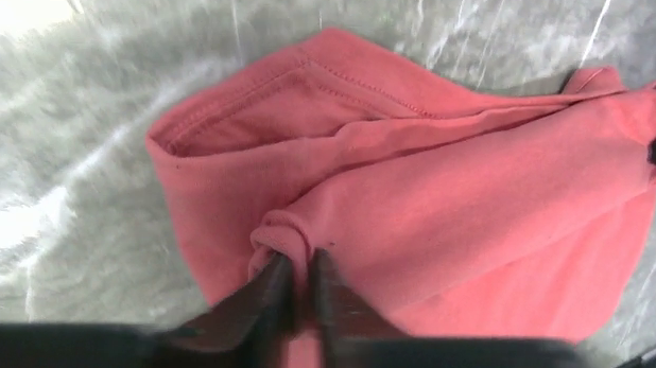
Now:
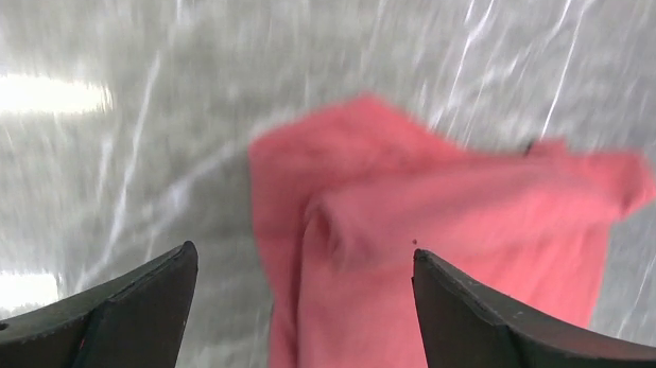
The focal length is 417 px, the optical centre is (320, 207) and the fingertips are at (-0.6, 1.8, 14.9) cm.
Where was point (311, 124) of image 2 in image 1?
[248, 86]
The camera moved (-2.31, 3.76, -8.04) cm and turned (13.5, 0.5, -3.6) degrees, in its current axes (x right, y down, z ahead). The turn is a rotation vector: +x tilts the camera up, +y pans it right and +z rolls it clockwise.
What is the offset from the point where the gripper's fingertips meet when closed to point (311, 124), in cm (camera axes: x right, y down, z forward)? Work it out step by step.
In image 1: (248, 86)
Lens distortion: small
Without the rotation = (248, 86) rotated by (-13.5, -0.5, 3.6) degrees = (252, 183)
Parallax in x = 252 − 311 = -59 px
Pixels from centre = 252 − 320 = -68 px
Depth = (focal length × move right − pixels from centre × move ahead) / parallax = (417 × (-2.31) − (-68) × (-8.04)) / (-59) = (-963.27 − 546.72) / (-59) = -1509.99 / (-59) = 25.6 cm
Right of the camera = (x − centre x) × depth / focal length = (311 − 320) × 25.6 / 417 = -0.6 cm
Down from the camera = (y − centre y) × depth / focal length = (124 − 207) × 25.6 / 417 = -5.1 cm
Offset = (right, down, depth) − fingertips = (-0.6, -5.1, 25.6) − (-0.6, 1.8, 14.9) = (0.0, -6.9, 10.7) cm
Between the fingers? no
